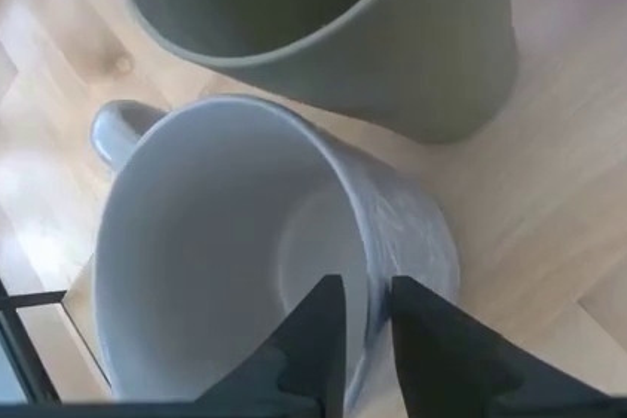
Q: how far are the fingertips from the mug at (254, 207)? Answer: 80 millimetres away.
